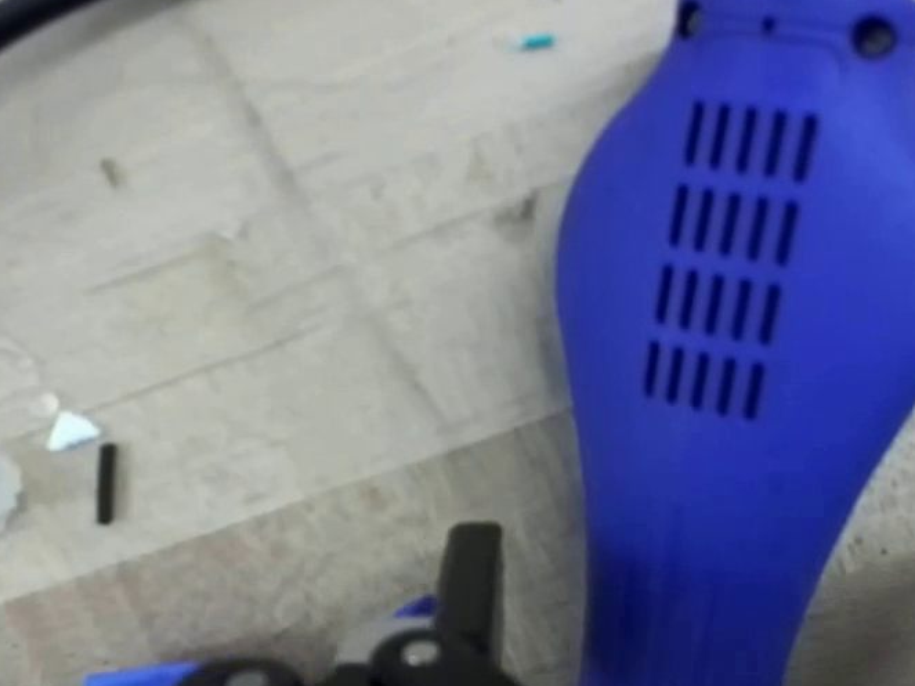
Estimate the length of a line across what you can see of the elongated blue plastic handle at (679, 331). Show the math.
Actual span ≈ 5.1 cm
Opposite edges: (557, 276), (897, 430)
Span in pixels = sqrt((897 - 557)^2 + (430 - 276)^2) = 373 px
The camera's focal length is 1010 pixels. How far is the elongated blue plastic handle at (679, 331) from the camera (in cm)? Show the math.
Depth = focal length * actual span / span in pixels = 1010 * 5.1 / 373 = 13.8 cm
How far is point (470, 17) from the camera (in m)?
0.149
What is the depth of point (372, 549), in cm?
17.7
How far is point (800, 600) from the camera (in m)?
0.146
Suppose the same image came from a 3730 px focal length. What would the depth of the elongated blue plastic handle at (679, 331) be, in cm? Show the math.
Depth = focal length * actual span / span in pixels = 3730 * 5.1 / 373 = 51.0 cm
